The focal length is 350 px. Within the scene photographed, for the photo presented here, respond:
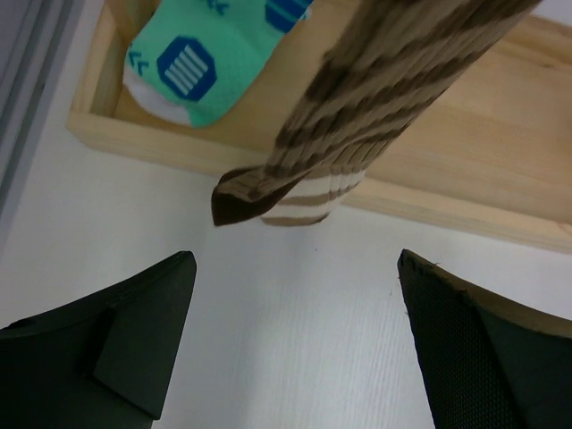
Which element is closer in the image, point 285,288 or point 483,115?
point 285,288

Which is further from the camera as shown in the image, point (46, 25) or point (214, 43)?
point (46, 25)

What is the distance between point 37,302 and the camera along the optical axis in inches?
11.39

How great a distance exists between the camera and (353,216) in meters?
0.35

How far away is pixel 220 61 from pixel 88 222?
0.18m

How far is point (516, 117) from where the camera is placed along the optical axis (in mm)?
397

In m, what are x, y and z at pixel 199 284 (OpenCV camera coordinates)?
(-0.082, 0.062, 0.313)

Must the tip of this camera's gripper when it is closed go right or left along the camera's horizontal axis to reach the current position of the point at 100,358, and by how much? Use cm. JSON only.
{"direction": "left", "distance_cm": 4.5}

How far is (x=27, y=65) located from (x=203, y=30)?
199 mm

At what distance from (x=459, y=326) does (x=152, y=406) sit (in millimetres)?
95

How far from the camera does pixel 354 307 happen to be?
334mm

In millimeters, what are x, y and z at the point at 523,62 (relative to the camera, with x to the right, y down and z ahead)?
(277, -182, 411)

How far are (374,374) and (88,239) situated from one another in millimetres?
287

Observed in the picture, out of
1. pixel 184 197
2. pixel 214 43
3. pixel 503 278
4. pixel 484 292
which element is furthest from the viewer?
pixel 503 278

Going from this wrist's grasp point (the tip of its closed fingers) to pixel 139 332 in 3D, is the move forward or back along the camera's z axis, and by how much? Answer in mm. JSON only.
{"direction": "back", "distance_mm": 49}

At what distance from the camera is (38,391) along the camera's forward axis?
63 millimetres

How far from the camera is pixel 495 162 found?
38.3cm

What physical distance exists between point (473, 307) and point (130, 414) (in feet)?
0.31

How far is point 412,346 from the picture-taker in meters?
0.34

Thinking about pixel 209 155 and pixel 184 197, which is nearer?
pixel 209 155

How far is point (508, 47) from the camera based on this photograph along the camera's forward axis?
0.40 m

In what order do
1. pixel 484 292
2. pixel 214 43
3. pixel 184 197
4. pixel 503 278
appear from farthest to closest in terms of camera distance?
pixel 503 278, pixel 184 197, pixel 214 43, pixel 484 292

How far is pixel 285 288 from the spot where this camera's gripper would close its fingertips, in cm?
18.3

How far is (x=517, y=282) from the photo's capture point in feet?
1.21

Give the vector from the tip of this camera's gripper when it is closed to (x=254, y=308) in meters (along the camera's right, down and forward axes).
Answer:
(-0.034, 0.066, 0.169)

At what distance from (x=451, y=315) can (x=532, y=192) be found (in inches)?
14.45

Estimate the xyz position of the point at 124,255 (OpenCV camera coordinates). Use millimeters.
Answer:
(-147, 35, 307)
